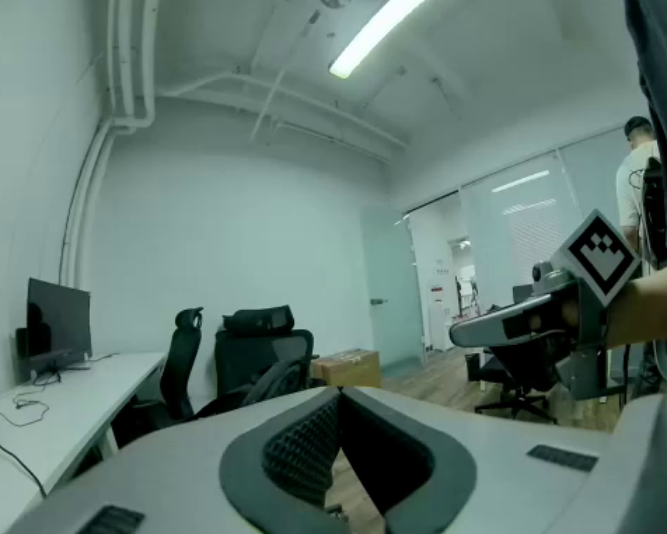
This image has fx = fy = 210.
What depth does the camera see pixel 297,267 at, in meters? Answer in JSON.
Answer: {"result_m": 2.358}
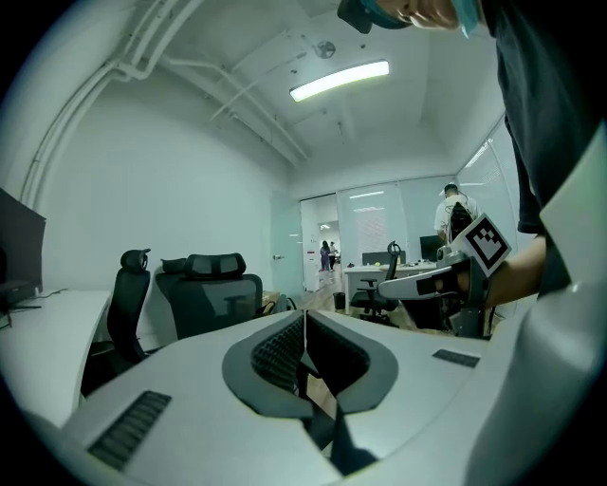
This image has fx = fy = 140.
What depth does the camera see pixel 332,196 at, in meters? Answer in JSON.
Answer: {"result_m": 3.723}
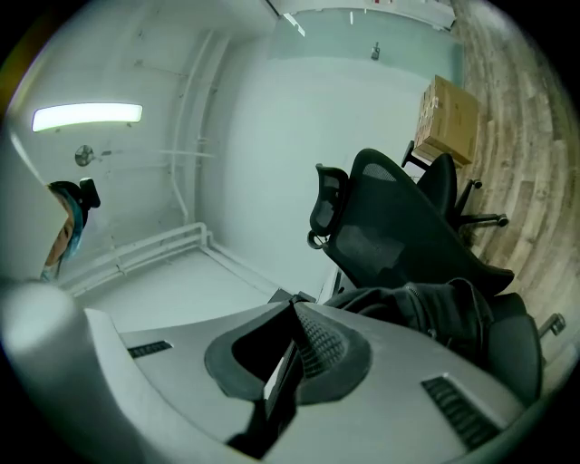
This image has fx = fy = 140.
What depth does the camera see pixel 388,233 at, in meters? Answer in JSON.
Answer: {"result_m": 0.395}
